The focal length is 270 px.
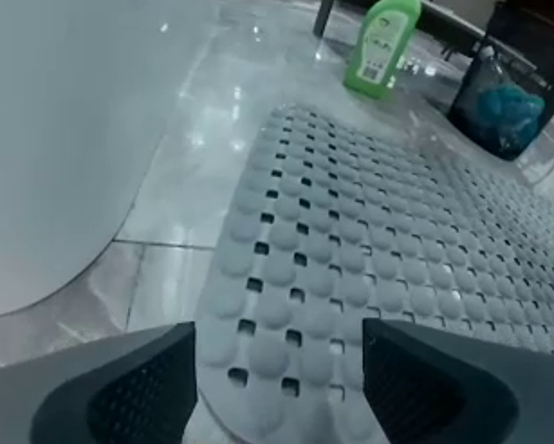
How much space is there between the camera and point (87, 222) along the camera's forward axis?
0.14m

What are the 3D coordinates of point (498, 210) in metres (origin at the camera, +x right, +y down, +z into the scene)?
(0.302, -0.009, 0.311)

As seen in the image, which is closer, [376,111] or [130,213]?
[130,213]

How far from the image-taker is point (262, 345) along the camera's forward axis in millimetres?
151

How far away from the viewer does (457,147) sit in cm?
41.8

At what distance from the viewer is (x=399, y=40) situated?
0.38 meters

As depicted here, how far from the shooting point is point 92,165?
13.1 centimetres

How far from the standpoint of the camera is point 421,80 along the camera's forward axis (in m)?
0.70

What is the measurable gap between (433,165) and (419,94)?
35.8cm

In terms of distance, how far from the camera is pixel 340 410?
13.5cm

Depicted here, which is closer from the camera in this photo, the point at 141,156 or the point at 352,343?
the point at 352,343

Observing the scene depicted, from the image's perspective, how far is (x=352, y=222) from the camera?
23.0 centimetres

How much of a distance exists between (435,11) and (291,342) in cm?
81.2

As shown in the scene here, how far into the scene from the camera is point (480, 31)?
0.56 metres

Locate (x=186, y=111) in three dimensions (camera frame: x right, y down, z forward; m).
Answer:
(-0.105, -0.126, 0.288)

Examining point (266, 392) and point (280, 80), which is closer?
point (266, 392)

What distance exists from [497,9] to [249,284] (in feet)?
2.07

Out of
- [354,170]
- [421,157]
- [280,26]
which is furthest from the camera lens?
[280,26]

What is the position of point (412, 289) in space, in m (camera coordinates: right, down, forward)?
(0.104, 0.054, 0.198)

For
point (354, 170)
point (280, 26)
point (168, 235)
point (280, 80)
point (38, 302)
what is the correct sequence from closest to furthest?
1. point (38, 302)
2. point (168, 235)
3. point (354, 170)
4. point (280, 80)
5. point (280, 26)

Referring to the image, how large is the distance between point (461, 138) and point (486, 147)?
6.0 cm

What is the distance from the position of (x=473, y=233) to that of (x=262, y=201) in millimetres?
235

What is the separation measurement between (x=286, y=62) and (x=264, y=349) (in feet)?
1.69
